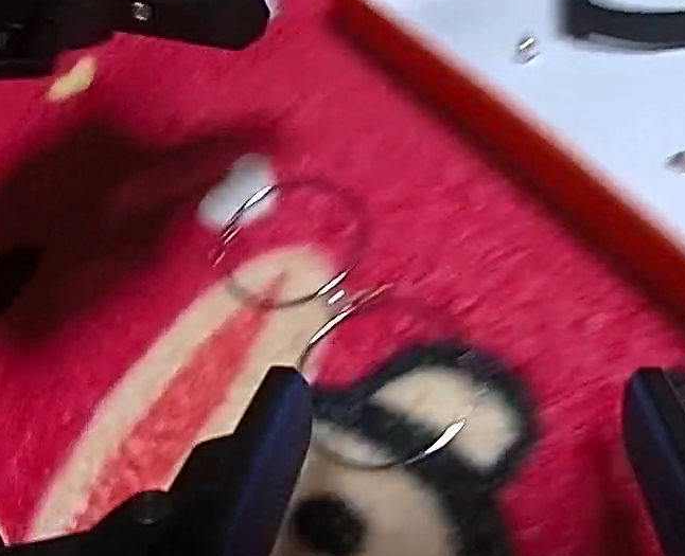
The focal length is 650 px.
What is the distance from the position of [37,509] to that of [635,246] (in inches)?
7.57

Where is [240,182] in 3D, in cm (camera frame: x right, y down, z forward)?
(-3.7, -3.3, 22.8)

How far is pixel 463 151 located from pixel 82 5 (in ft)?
0.42

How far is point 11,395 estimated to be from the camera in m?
0.21

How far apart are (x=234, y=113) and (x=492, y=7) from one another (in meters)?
0.11

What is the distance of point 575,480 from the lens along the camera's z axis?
0.465ft

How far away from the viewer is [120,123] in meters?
0.27

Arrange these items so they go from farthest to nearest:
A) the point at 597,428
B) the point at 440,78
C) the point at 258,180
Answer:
1. the point at 258,180
2. the point at 440,78
3. the point at 597,428

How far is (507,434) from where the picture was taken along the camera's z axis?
0.502ft

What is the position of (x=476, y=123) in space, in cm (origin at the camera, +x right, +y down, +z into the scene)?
(4.2, -5.0, 20.1)

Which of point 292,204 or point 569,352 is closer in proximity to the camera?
point 569,352

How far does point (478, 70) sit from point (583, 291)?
98mm

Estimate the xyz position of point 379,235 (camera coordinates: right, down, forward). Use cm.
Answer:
(1.1, -1.3, 19.8)

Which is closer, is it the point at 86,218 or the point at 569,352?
the point at 569,352

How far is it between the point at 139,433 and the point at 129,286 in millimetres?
55

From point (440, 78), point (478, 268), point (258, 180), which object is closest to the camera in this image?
point (478, 268)

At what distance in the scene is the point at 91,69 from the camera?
0.31m

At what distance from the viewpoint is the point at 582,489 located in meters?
0.14

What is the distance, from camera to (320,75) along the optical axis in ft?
0.82

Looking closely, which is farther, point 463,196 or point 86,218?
point 86,218

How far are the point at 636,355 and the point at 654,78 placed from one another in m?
0.10

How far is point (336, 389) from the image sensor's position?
17.4 cm

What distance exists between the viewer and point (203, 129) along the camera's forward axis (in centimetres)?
25.2
